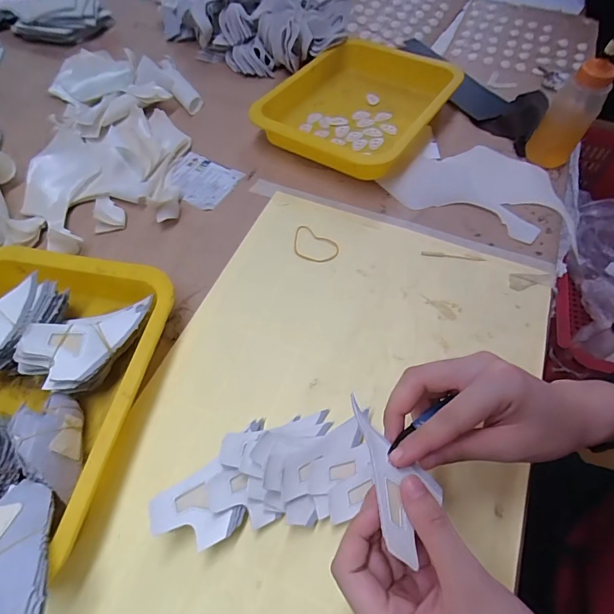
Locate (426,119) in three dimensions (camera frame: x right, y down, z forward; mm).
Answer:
(143, -224, 482)

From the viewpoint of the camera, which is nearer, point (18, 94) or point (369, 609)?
point (369, 609)

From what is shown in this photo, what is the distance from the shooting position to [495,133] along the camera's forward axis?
0.54 metres

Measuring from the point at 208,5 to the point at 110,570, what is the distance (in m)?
0.67

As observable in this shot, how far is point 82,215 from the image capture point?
0.45 metres

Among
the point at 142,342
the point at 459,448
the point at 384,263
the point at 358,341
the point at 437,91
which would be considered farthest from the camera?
the point at 437,91

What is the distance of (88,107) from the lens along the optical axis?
0.54 m

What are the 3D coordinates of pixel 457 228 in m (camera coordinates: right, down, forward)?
(0.166, -0.087, 0.447)

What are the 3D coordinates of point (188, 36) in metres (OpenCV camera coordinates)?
(-0.188, -0.430, 0.645)

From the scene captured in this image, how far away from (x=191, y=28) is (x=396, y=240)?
49.5 cm

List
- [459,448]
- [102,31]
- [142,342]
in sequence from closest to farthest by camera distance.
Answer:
[459,448]
[142,342]
[102,31]

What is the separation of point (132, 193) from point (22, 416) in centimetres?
26.1

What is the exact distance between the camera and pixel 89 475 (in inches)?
11.15

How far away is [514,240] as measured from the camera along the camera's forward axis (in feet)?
1.44

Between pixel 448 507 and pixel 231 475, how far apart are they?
162 millimetres

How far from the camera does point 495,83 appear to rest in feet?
1.95

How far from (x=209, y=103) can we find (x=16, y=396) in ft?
1.44

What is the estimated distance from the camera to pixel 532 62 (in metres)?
0.69

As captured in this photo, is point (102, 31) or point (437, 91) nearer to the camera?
point (437, 91)

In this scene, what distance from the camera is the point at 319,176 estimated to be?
0.49 metres

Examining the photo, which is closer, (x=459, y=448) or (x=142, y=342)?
(x=459, y=448)

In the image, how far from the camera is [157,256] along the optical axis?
416mm

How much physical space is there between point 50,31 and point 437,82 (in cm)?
59.1
